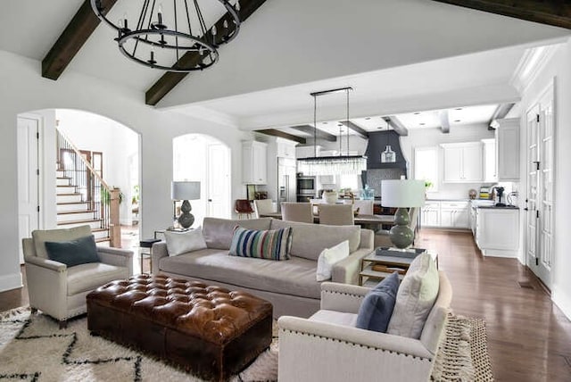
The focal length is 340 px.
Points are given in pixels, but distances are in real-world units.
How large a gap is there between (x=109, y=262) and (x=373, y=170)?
8028mm

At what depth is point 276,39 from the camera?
446cm

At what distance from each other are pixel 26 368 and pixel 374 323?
230cm

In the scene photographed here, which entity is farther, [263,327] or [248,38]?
[248,38]

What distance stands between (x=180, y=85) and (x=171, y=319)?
4306mm

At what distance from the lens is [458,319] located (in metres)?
3.04

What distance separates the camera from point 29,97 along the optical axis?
420 cm

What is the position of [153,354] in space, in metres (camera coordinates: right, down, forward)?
(-0.91, 1.12, 2.33)

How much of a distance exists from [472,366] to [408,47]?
3.03 meters

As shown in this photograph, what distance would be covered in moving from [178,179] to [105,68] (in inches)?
200

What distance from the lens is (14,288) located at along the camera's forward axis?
13.5 ft

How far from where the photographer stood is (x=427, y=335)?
1.47 meters

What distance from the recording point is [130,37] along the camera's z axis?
7.31ft

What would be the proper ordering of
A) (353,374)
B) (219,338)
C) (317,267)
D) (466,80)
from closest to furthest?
(353,374) < (219,338) < (317,267) < (466,80)

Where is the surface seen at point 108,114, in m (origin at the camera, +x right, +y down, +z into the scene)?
(-2.64, -1.14, 5.07)

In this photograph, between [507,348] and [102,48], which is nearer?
[507,348]

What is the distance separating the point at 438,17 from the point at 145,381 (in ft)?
13.4

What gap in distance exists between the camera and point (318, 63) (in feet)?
13.8

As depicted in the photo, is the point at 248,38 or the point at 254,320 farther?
the point at 248,38

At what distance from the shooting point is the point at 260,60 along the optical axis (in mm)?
4648

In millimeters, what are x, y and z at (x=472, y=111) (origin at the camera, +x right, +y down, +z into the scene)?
(3972, -1697, 7242)

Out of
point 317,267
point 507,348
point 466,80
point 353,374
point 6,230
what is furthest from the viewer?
point 466,80

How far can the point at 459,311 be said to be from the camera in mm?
3277
